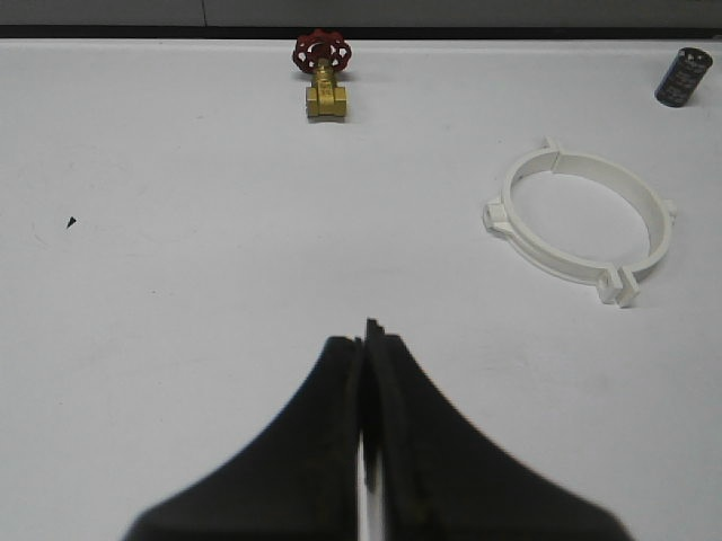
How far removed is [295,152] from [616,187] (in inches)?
10.40

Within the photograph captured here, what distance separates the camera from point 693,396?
34.5cm

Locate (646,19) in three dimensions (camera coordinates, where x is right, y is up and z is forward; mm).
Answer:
(306, 242, 598)

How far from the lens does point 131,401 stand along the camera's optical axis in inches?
12.63

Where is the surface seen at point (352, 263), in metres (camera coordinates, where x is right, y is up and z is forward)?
(-0.007, -0.013, 0.392)

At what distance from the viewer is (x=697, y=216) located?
1.423 feet

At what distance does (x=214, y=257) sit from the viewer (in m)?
0.386

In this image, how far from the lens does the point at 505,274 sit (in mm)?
394

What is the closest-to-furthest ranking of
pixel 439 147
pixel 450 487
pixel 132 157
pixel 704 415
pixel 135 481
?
pixel 450 487 < pixel 135 481 < pixel 704 415 < pixel 132 157 < pixel 439 147

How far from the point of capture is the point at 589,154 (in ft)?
1.473

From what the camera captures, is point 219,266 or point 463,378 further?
point 219,266

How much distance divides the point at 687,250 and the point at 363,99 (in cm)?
29.0

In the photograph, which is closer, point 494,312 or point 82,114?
point 494,312

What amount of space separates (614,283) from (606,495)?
13.5 centimetres

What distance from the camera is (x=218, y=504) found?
0.199ft

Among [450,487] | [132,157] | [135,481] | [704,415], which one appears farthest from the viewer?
[132,157]

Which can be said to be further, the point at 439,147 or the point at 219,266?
the point at 439,147

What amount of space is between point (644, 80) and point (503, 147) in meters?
0.185

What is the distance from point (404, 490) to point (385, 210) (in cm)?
36.2

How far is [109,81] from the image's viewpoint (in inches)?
19.50

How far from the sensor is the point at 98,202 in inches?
16.10

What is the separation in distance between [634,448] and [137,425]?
0.934 feet

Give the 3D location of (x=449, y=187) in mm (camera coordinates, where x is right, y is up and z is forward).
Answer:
(70, 46, 444)
